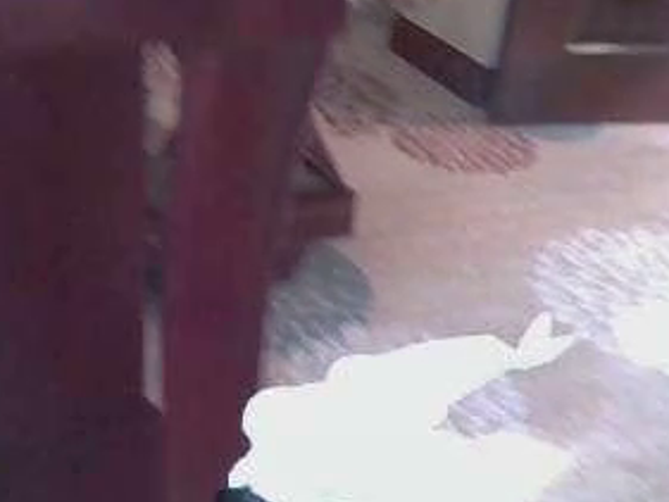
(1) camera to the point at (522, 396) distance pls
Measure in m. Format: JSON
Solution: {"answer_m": 1.28}
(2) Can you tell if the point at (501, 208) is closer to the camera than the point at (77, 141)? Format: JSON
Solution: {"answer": false}
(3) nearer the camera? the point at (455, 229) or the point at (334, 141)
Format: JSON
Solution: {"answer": "point at (455, 229)"}
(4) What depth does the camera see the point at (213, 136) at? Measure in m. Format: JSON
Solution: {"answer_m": 0.48}
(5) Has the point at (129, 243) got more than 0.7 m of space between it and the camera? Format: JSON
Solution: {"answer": true}
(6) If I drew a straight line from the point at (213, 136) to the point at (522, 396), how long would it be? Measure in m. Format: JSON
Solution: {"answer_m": 0.90}
